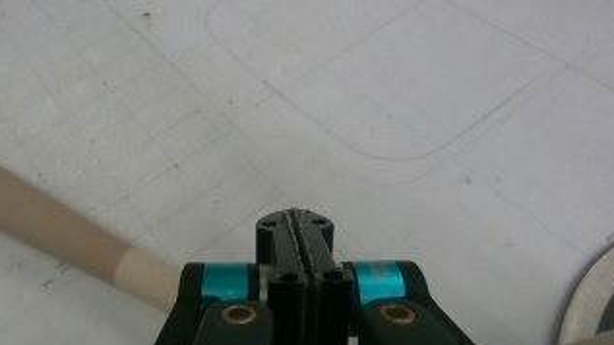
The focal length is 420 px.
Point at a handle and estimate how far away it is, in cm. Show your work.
Position in the image: (12, 208)
Opposite edges: (26, 242), (51, 196)
Span in pixels = sqrt((51 - 26)^2 + (242 - 196)^2) = 52 px
True span: about 1.9 cm
Distance from the camera = focal length * true span / span in pixels = 420 * 1.9 / 52 = 15.3 cm
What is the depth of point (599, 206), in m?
0.143
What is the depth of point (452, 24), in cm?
19.5
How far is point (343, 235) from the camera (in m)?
0.147
